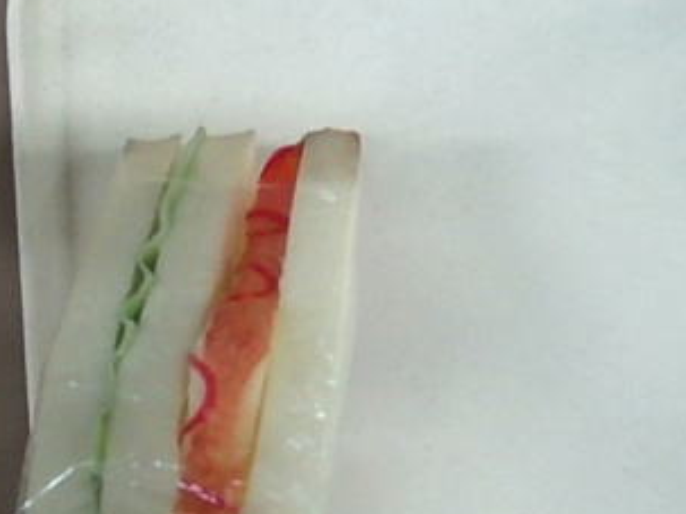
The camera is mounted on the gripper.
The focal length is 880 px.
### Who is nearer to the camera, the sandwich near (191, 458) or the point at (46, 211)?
sandwich near (191, 458)

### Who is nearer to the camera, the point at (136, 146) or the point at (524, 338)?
point at (136, 146)

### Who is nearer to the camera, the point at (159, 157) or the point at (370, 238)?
point at (159, 157)

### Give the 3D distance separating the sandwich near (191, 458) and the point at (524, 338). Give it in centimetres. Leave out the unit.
13.0

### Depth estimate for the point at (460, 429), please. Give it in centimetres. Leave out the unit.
24.3

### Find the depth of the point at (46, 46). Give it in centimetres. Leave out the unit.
21.2

